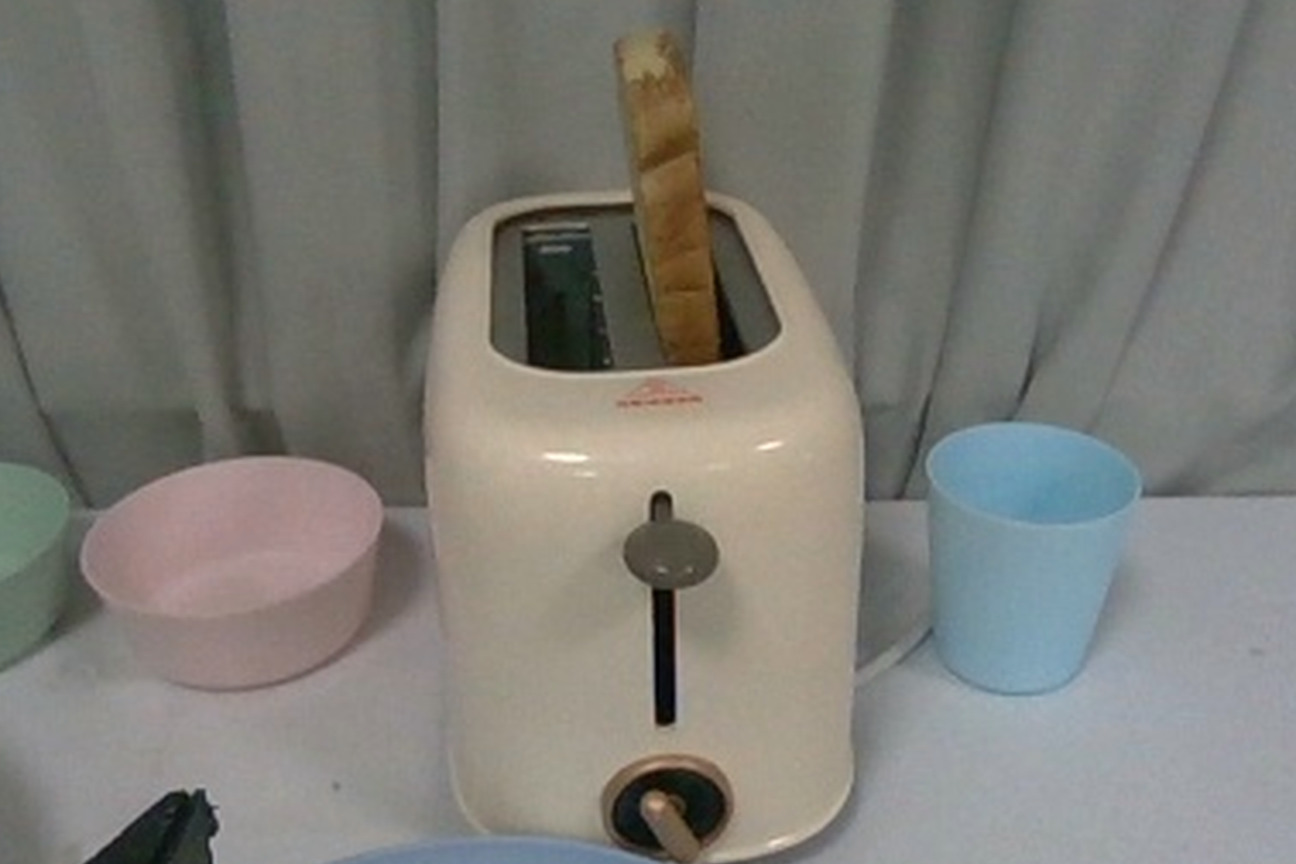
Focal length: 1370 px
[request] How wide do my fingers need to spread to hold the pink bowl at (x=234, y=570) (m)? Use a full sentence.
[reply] The physical width of the pink bowl at (x=234, y=570) comes out to 0.111 m.
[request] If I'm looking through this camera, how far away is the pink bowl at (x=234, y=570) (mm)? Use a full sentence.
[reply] In this image, the depth of the pink bowl at (x=234, y=570) is roughly 587 mm.
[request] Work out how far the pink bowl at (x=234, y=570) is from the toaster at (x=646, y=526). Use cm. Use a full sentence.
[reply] The direct distance between the pink bowl at (x=234, y=570) and the toaster at (x=646, y=526) works out to 28.6 cm.
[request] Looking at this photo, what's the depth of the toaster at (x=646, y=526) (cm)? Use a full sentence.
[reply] In this image, the depth of the toaster at (x=646, y=526) is roughly 35.9 cm.
